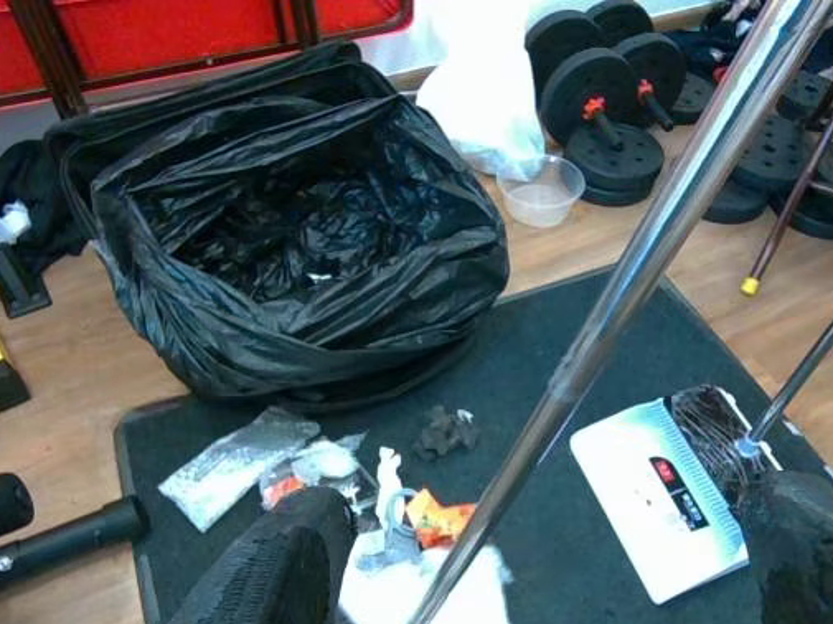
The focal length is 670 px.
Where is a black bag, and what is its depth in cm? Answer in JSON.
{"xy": [305, 248], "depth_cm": 103.1}
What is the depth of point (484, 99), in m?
1.284
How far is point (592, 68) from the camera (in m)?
1.298
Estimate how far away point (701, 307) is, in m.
1.173
